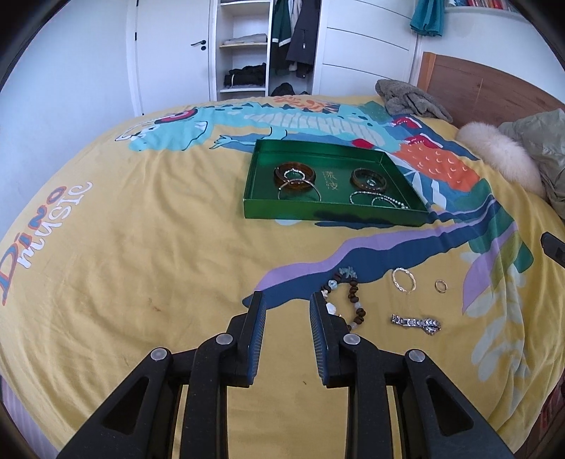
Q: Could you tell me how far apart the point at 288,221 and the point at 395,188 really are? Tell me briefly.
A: Around 25.7 cm, point to point.
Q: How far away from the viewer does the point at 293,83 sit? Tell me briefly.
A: 146.3 cm from the camera.
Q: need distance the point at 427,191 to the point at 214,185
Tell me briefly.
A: About 42.8 cm apart.
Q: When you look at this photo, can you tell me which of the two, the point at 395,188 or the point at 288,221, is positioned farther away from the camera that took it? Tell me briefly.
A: The point at 395,188.
